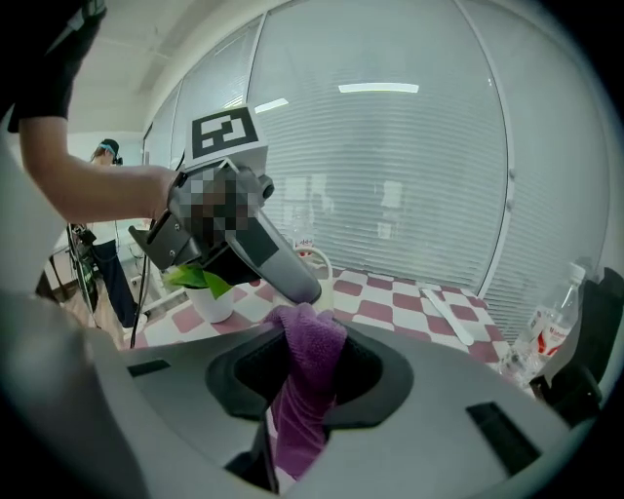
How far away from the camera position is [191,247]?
0.341ft

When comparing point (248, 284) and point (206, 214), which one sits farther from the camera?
point (248, 284)

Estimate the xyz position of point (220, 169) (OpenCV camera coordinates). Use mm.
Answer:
(-62, -54, 85)

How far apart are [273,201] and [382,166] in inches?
18.21

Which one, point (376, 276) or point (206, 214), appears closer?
point (206, 214)

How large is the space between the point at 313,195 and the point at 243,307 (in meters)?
0.455

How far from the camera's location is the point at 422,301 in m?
0.348

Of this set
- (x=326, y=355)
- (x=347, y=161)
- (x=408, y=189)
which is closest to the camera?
(x=326, y=355)

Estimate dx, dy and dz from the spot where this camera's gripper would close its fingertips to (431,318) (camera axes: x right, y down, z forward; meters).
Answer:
(0.305, 0.124, 0.177)

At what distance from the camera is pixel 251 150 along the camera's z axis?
0.095 metres

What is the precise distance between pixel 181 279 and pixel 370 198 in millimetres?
554

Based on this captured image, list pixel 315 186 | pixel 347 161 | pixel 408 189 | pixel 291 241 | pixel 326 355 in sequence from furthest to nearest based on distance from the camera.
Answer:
pixel 315 186 → pixel 347 161 → pixel 408 189 → pixel 291 241 → pixel 326 355

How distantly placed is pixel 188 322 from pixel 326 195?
569 millimetres

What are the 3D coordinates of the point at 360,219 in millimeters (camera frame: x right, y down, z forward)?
(179, -99, 513)

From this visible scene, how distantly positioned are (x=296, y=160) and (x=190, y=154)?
0.542m

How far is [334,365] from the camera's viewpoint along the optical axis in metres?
0.082

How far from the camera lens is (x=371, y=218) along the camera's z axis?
1.626 ft

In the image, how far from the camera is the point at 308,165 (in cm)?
53.1

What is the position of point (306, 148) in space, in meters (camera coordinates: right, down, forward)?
(-0.016, -0.385, 0.514)

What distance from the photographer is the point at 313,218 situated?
584mm

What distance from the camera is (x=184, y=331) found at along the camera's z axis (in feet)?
0.741

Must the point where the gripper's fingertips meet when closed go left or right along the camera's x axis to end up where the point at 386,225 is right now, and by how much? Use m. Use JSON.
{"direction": "right", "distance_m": 0.273}

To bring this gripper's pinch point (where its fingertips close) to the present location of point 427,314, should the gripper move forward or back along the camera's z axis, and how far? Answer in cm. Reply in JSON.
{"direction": "forward", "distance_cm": 19.1}

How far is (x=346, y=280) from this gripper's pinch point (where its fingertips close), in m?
0.392

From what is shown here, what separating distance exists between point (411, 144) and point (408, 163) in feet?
0.217

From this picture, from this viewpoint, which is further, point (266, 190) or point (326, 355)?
point (266, 190)

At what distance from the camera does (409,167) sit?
1.298 ft
